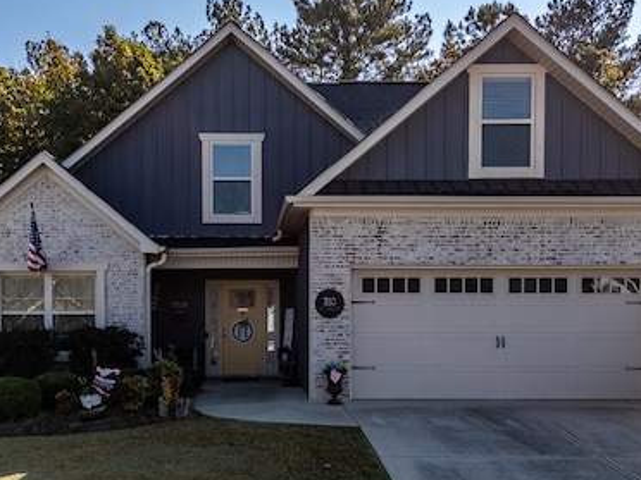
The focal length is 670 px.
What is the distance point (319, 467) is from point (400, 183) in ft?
17.5

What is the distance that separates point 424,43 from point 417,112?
25227 millimetres

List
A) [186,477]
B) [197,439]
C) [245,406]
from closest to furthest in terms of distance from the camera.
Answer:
[186,477] → [197,439] → [245,406]

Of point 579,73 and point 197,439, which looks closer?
point 197,439

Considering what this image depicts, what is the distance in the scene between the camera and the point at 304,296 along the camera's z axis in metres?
11.7

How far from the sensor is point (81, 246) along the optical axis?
38.4 ft

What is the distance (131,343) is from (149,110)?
5.39 meters

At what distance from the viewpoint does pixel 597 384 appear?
36.3ft

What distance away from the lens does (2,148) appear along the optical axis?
24970 millimetres

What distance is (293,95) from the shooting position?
14.6 m

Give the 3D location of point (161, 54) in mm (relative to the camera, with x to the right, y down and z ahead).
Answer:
(-7014, -8166, 29387)

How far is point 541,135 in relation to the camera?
37.4 feet

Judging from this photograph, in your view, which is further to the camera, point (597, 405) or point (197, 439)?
point (597, 405)

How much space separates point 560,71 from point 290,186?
18.7 ft

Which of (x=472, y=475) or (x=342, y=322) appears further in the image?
(x=342, y=322)

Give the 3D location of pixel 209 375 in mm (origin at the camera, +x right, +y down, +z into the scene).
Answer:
(-2394, 2923, 14274)

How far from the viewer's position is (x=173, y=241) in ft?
44.4

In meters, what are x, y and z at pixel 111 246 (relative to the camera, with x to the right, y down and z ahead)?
(-3.73, 0.12, 11.78)

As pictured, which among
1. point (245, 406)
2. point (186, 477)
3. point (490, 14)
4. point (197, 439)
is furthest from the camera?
point (490, 14)

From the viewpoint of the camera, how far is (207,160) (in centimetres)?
1434

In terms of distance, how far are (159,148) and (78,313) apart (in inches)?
165

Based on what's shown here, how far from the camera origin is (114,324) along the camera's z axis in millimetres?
11767

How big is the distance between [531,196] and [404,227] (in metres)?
2.00
